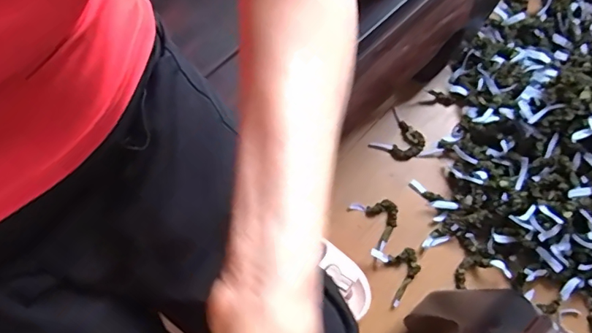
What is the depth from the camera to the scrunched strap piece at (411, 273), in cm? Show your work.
Edge pixels: (373, 248), (396, 308)
Actual size parallel to the image plane ~ 12.0 cm
Apparent size = sqrt((396 - 373)**2 + (308 - 248)**2) = 64 px
Focal length ~ 490 px
Depth = focal length * actual size / apparent size = 490 * 12.0 / 64 = 91.9 cm
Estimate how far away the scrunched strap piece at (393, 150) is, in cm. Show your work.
Edge pixels: (368, 146), (425, 140)
Actual size parallel to the image plane ~ 11.7 cm
Apparent size = sqrt((425 - 368)**2 + (146 - 140)**2) = 57 px
Depth = focal length * actual size / apparent size = 490 * 11.7 / 57 = 100.6 cm
